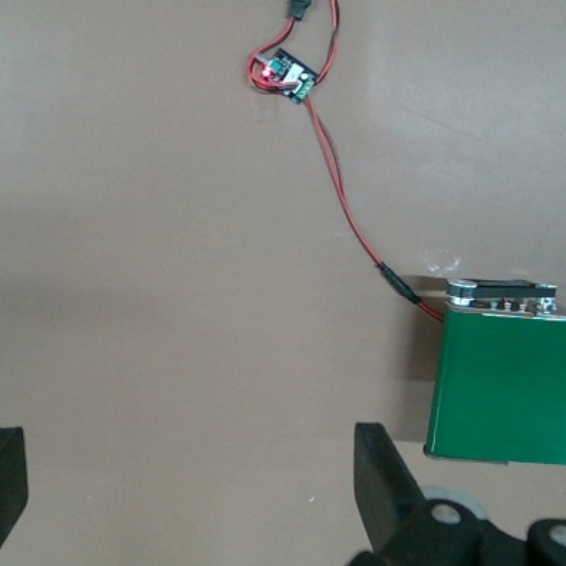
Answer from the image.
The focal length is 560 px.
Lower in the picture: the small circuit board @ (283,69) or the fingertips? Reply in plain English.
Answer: In the picture, the fingertips appear lower than the small circuit board @ (283,69).
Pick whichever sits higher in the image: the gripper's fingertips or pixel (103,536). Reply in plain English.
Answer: In the image, the gripper's fingertips appear higher than pixel (103,536).
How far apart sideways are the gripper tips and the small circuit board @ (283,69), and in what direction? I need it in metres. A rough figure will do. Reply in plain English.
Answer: To line the gripper up with the small circuit board @ (283,69), it needs to move 0.06 metres right.
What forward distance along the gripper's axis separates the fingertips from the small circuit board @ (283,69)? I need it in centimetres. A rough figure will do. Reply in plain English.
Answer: Along the gripper's pointing direction, the small circuit board @ (283,69) lies ahead of the fingertips by 40 centimetres.
